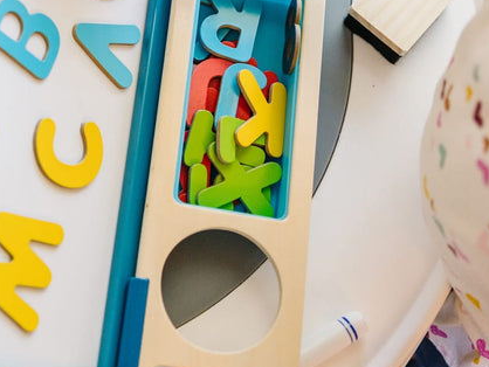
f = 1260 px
Give me the range from the camera to the magnetic letter at (18, 265). 63.4 cm
Work out how far the spot at pixel (87, 105) is from the camera's viewpoint. 68.3 cm
From the camera, how far is the spot at pixel (71, 354)? 64.8 cm
Estimate depth: the spot at pixel (50, 220). 65.5 cm
What depth does the camera see the spot at pixel (173, 47) at? 71.6 cm
How far would I have to move to get from the magnetic letter at (18, 265) to the spot at pixel (71, 354) in a straight line? 5.6 cm
